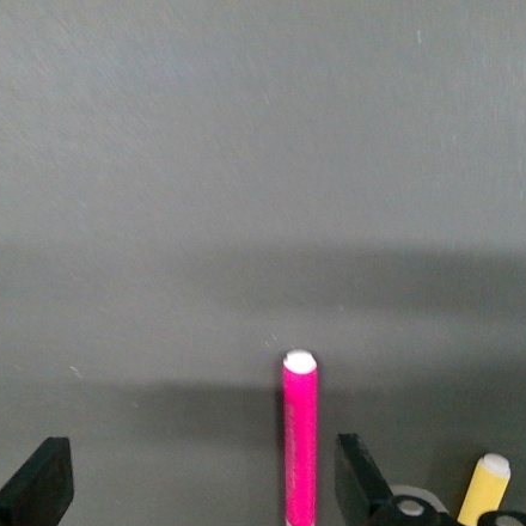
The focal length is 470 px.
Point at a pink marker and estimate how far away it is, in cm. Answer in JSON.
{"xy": [300, 375], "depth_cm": 22.9}
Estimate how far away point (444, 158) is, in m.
0.21
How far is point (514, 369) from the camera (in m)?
0.24
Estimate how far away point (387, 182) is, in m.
0.21
